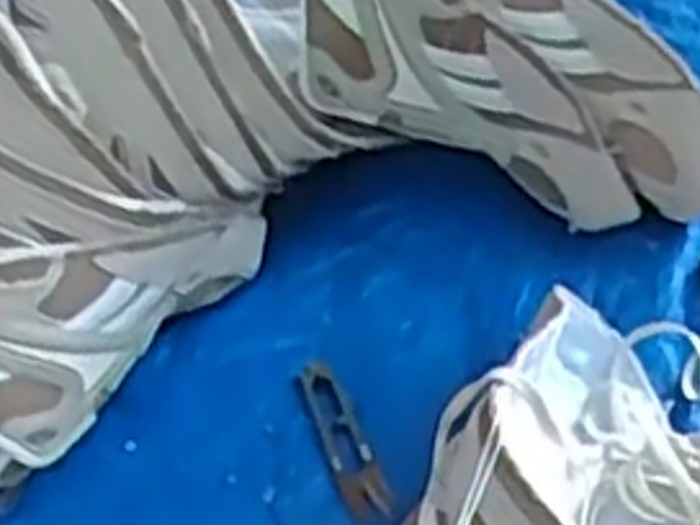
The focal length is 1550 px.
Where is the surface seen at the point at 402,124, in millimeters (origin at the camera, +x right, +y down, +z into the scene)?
(29, -74, 835)

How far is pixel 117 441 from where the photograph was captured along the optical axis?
0.833 m

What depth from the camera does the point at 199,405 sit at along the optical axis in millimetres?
848

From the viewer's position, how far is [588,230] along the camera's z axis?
34.64 inches

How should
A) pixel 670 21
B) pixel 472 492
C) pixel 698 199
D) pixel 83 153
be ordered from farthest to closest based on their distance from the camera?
pixel 670 21, pixel 698 199, pixel 83 153, pixel 472 492

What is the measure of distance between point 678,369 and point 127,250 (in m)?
0.299

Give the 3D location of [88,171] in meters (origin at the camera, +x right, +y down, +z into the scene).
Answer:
(-0.126, -0.044, 0.755)

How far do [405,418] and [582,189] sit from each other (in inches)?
6.33

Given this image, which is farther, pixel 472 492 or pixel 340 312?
pixel 340 312

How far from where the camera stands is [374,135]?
0.842 meters

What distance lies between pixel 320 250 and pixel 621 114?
0.621 ft

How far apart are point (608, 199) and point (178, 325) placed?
0.250m

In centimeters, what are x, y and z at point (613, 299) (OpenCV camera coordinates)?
(14.3, 2.0, 83.1)

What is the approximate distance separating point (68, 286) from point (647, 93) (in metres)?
0.315

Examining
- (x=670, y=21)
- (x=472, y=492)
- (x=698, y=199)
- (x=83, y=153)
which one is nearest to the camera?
(x=472, y=492)

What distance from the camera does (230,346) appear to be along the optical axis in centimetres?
86.5

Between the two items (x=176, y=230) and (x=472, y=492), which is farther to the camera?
(x=176, y=230)

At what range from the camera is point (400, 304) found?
34.26 inches

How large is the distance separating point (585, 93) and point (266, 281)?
209mm

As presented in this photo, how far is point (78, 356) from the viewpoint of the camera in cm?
75.8

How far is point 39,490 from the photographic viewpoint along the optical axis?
820 mm

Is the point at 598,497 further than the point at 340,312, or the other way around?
the point at 340,312

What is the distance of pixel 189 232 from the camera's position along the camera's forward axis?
2.589ft
